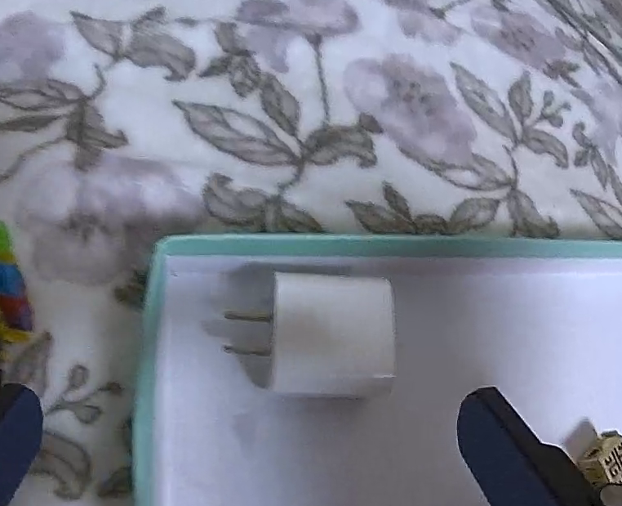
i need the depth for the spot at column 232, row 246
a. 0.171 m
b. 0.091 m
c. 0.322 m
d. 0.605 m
a. 0.171 m
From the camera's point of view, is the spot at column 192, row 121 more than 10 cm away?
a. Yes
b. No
a. Yes
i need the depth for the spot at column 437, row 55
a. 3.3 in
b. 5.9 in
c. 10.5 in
c. 10.5 in
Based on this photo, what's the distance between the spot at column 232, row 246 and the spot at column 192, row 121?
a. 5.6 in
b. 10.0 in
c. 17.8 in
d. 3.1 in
d. 3.1 in
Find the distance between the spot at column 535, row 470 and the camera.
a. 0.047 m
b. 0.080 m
b. 0.080 m
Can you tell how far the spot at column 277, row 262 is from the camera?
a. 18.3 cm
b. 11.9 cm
a. 18.3 cm
